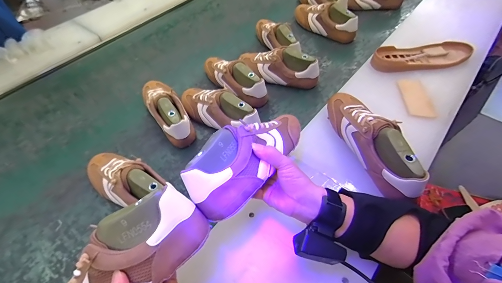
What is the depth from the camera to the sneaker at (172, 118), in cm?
65.4
